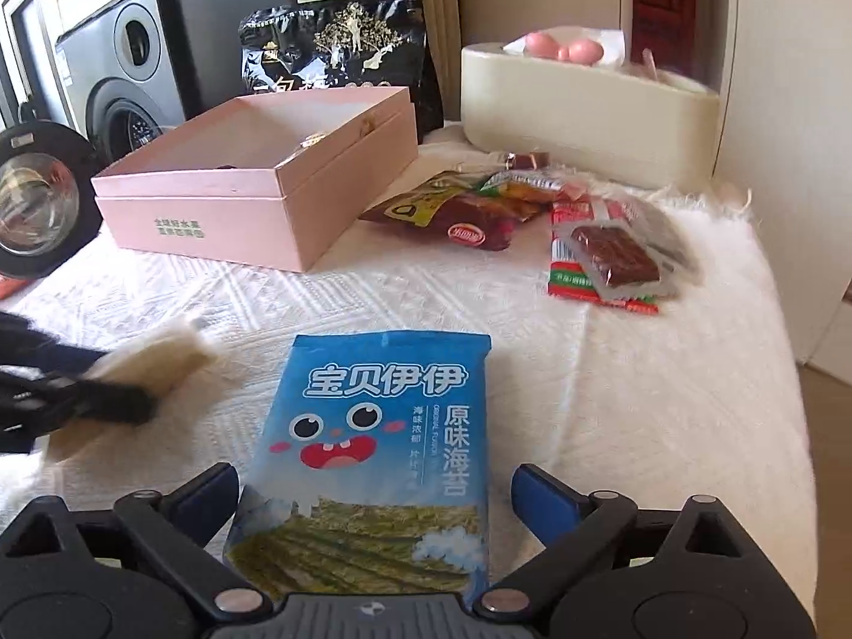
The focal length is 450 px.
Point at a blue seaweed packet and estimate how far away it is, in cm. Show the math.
Position in the image: (384, 436)
Opposite edges: (250, 465), (486, 467)
Span in the image = √((486 − 250)² + (467 − 465)²) = 236 px
Real span ≈ 7.3 cm
Depth = focal length × real span / span in the image = 450 × 7.3 / 236 = 13.9 cm
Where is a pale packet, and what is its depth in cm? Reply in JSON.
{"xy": [161, 364], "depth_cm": 20.5}
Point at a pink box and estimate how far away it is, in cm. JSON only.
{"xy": [197, 224], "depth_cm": 27.1}
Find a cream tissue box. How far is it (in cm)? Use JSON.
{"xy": [578, 114], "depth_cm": 30.2}
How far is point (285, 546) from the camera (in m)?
0.116
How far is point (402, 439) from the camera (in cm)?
14.0
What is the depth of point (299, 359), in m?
0.177
